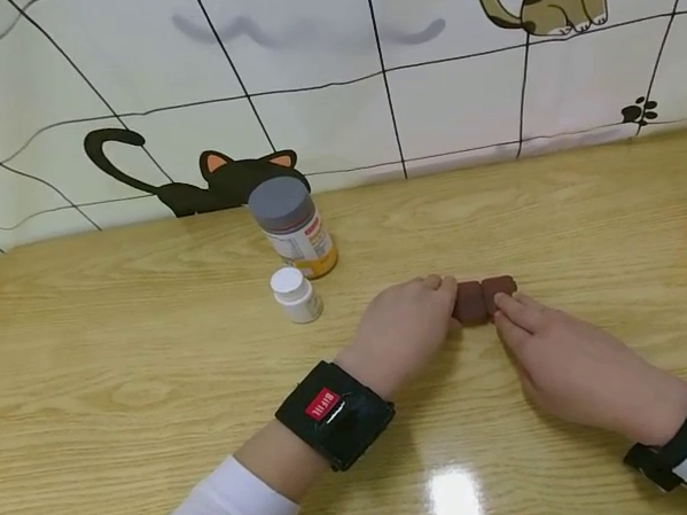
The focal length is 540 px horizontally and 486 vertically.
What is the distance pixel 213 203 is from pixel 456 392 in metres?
0.350

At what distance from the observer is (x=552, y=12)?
0.415m

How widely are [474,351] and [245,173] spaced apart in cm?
30.3

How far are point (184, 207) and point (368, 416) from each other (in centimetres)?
37.6

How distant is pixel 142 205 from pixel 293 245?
0.751 ft

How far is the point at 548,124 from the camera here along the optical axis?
520 mm

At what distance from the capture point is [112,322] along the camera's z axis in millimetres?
553

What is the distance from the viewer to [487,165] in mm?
569

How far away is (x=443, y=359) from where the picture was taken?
45.0 cm

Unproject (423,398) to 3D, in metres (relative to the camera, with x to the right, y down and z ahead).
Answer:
(0.064, 0.125, 0.430)

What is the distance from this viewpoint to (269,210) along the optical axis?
460 millimetres

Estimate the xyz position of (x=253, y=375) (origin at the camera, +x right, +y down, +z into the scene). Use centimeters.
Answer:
(-7.8, 11.4, 48.1)

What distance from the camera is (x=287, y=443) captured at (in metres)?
0.339

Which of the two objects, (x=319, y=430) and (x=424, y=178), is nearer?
(x=319, y=430)

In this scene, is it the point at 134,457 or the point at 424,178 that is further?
the point at 424,178

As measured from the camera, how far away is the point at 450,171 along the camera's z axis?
1.898 feet

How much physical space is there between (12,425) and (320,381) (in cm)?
32.4

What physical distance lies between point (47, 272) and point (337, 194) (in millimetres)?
332

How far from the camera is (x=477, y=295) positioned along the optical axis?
1.494ft

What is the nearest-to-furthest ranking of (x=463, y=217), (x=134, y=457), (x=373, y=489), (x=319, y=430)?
(x=319, y=430) < (x=373, y=489) < (x=134, y=457) < (x=463, y=217)

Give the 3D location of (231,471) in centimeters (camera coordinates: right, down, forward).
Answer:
(-6.7, 14.4, 33.3)

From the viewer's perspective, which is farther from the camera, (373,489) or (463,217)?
(463,217)

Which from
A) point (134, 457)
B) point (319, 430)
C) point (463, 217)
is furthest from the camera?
point (463, 217)
